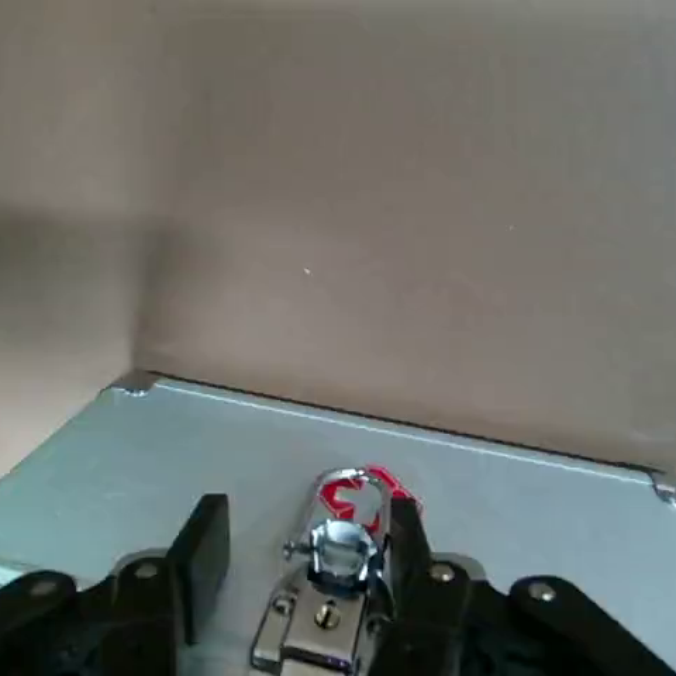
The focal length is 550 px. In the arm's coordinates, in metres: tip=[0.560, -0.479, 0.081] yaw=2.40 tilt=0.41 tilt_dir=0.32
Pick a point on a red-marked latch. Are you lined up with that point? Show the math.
Red-marked latch: at (340, 541)
Going straight down, the gripper lands at: (310, 522)
Gap right in the image ≈ 0.009 m
Gap up in the image ≈ -0.004 m
Image right, in the arm's axes = (cos(yaw), sin(yaw)) = (cos(2.40), sin(2.40)) = (-0.737, 0.675)
Image up, in the arm's axes = (-sin(yaw), cos(yaw)) = (-0.675, -0.737)
Move = gap right * image right + gap up * image up = 0.009 * (-0.737, 0.675) + (-0.004) * (-0.675, -0.737) = (-0.004, 0.009) m
Target = tip + move = (0.560, -0.479) + (-0.004, 0.009) = (0.556, -0.470) m
Distance to move = sqrt((-0.004)^2 + 0.009^2) = 0.010 m
Lined up (within 0.02 m)? 0.010 < 0.02, so yes
